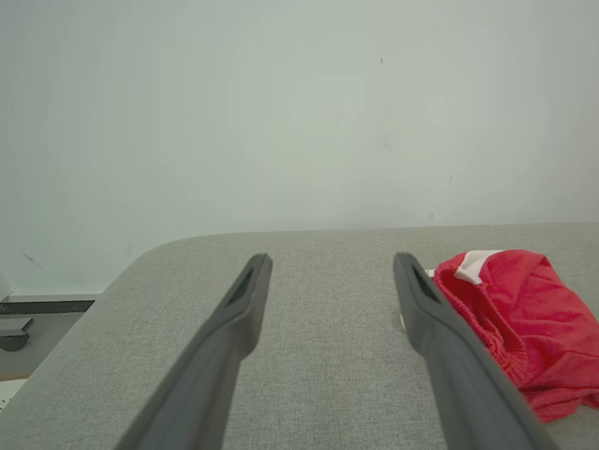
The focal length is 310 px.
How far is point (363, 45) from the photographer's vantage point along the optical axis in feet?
1.85

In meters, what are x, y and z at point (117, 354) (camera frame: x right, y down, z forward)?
(-0.161, 0.115, 0.282)

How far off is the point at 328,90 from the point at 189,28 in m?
0.28

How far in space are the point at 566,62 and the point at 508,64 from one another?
12.7 centimetres

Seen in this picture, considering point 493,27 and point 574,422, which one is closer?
point 574,422

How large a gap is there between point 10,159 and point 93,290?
362 mm

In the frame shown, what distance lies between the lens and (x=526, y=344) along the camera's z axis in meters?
0.20

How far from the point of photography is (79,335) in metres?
0.33

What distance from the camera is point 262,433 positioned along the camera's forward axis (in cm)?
20.5

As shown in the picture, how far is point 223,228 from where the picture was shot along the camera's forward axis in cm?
74.5

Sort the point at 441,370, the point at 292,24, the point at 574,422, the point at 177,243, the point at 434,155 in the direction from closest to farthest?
the point at 441,370
the point at 574,422
the point at 177,243
the point at 292,24
the point at 434,155

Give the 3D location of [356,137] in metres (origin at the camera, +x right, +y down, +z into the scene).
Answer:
(0.121, -0.186, 0.645)

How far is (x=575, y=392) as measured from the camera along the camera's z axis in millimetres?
179

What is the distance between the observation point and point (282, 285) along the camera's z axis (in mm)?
337

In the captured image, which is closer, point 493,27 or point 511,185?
point 493,27

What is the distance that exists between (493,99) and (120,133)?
78.0 cm

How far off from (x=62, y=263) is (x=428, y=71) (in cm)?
96.5

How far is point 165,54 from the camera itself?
1.909 feet

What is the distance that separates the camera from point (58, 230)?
75.6 centimetres

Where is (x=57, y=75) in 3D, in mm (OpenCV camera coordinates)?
(-470, -288, 600)

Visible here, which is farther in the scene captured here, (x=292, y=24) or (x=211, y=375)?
(x=292, y=24)

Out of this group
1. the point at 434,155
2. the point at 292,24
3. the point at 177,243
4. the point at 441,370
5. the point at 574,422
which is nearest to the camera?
the point at 441,370

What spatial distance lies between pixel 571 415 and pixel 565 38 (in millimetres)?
706
